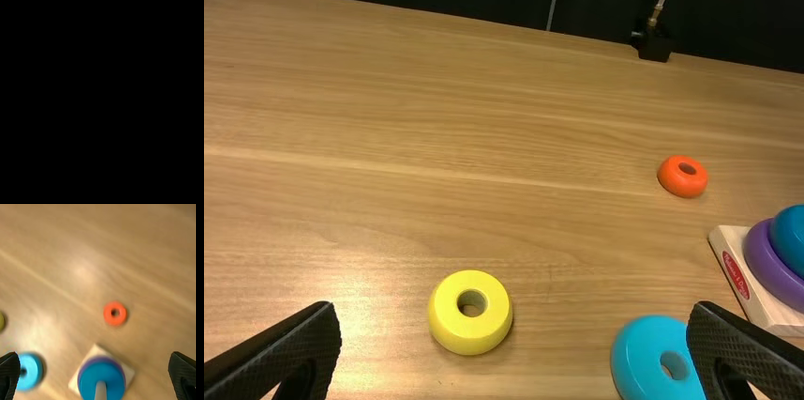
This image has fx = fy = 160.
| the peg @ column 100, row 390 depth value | 198 mm |
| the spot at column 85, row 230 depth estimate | 348 mm |
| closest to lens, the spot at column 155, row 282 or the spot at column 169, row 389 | the spot at column 169, row 389 |
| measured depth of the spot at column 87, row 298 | 315 mm |
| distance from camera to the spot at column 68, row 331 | 302 mm |
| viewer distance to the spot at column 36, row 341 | 299 mm |
